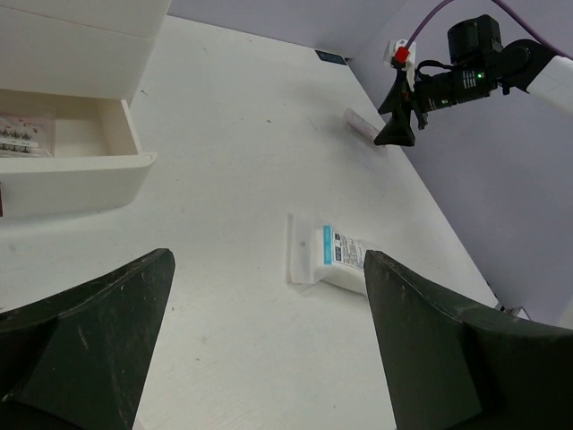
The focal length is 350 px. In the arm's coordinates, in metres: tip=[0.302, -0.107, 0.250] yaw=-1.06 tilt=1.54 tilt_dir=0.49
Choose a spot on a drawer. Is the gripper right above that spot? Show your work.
Drawer: at (98, 169)
Going straight down, the gripper lands at: (129, 373)
Error right in the picture ≈ -0.082 m
Error up in the picture ≈ 0.136 m
Picture right, in the arm's axes = (cos(yaw), sin(yaw)) = (cos(-1.06), sin(-1.06)) = (0.489, -0.872)
Picture up, in the arm's axes = (-sin(yaw), cos(yaw)) = (0.872, 0.489)
Move = error right × picture right + error up × picture up = -0.082 × (0.489, -0.872) + 0.136 × (0.872, 0.489) = (0.078, 0.138) m
New position = tip + move = (0.302, -0.107) + (0.078, 0.138) = (0.380, 0.031) m
Length of the move = √(0.078² + 0.138²) = 0.159 m
Lined up (within 0.02 m)? 0.159 ≥ 0.02, so no
